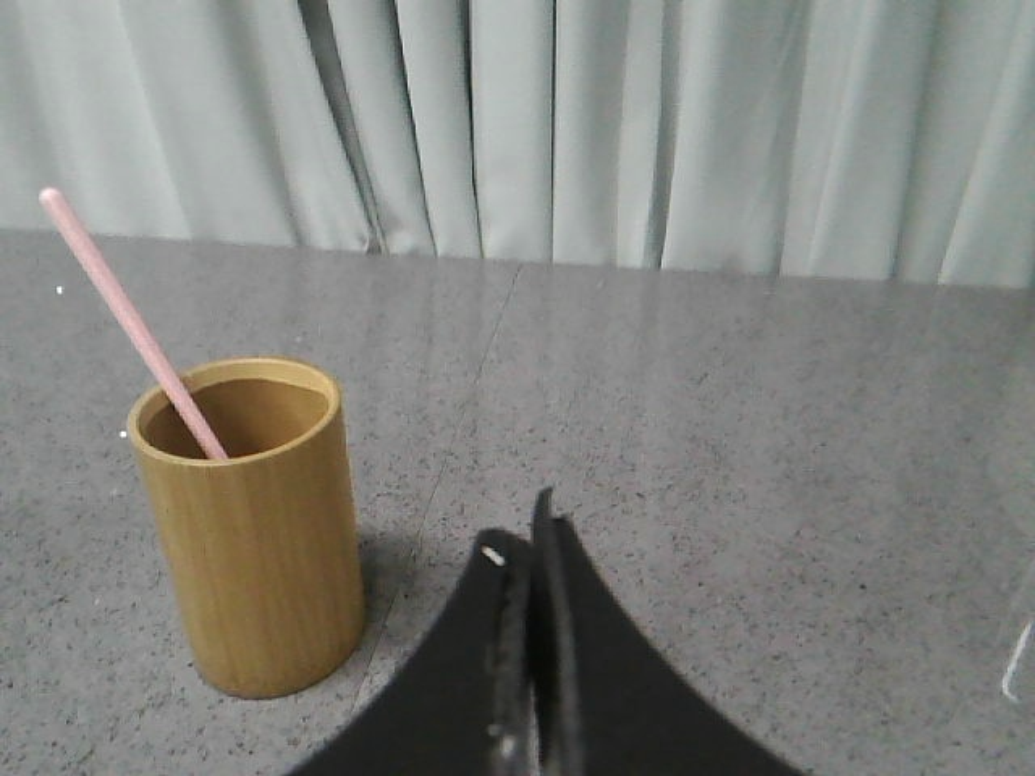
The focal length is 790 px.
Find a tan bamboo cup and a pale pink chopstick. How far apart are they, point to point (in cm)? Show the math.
Tan bamboo cup: pixel (249, 526), depth ≈ 30.8 cm
Pale pink chopstick: pixel (130, 322), depth ≈ 32.3 cm
Difference across the image ≈ 9.5 cm
Depth difference = 32.3 − 30.8 = 1.5 cm
Total distance = √(difference across the image² + depth difference²) = √(9.5² + 1.5²) = 9.6 cm
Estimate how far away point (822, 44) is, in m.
0.67
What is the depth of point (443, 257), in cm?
80.8
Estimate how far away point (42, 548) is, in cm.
43.5
